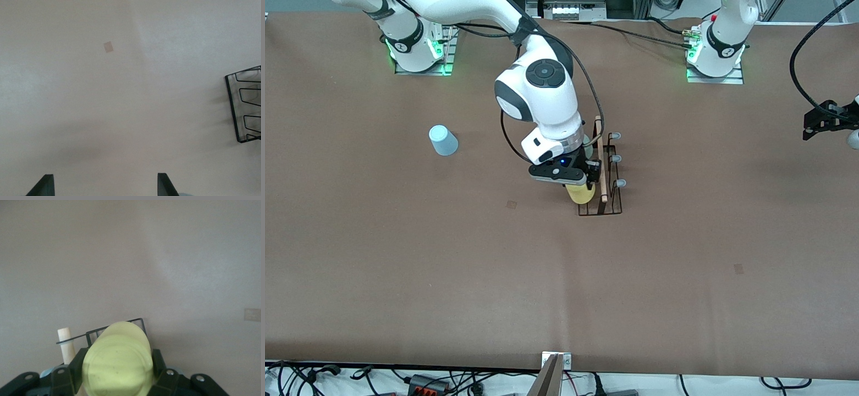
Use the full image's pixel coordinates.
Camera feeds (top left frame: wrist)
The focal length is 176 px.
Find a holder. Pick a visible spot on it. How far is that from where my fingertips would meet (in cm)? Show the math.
Where the fingertips would meet: at (106, 176), depth ~ 16.4 cm
Holder: at (245, 106), depth ~ 55.0 cm
Forward = object depth - fingertip depth = 55.0 - 16.4 = 38.6 cm
Right of the fingertips ~ 41.5 cm
Down from the fingertips ~ -7.5 cm
Total distance = sqrt(forward**2 + right**2 + down**2) = sqrt(38.6**2 + 41.5**2 + (-7.5)**2) = 57.2 cm
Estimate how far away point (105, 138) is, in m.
0.578
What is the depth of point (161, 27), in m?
0.519
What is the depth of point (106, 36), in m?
0.527
